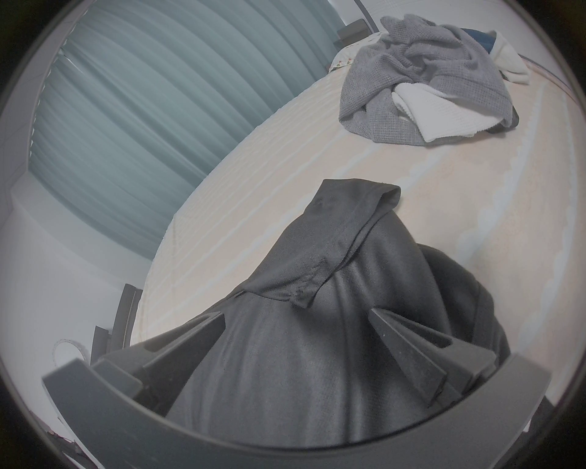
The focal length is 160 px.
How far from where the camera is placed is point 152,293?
489 mm

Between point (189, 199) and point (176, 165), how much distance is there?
0.500 meters

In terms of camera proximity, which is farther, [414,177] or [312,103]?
[312,103]

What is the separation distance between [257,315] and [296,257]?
0.245 ft

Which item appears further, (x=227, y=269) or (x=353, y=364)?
(x=227, y=269)

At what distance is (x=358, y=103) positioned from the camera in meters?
0.172

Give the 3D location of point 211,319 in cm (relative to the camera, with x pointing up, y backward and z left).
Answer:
(-4.7, -7.6, 4.5)

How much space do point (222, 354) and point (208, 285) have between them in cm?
12.3

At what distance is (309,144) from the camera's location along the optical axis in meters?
0.279

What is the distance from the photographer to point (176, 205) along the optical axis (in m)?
1.387

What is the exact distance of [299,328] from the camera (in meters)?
0.116

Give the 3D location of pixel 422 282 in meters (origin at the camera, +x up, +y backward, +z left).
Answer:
(-0.027, -0.072, -0.074)

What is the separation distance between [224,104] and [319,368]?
1.432m

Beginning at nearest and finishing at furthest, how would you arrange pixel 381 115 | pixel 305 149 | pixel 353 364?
pixel 353 364
pixel 381 115
pixel 305 149

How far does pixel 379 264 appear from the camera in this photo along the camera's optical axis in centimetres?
9.0

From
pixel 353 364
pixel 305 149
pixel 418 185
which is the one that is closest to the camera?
pixel 353 364

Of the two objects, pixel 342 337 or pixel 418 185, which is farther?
pixel 418 185

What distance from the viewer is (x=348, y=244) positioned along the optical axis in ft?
0.329

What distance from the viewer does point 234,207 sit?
0.332 m

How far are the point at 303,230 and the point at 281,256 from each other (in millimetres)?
30

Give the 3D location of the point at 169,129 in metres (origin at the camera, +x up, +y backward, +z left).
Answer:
(0.829, -0.905, 0.973)

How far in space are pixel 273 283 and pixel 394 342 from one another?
4.06 inches

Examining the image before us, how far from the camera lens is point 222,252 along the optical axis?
0.858 feet
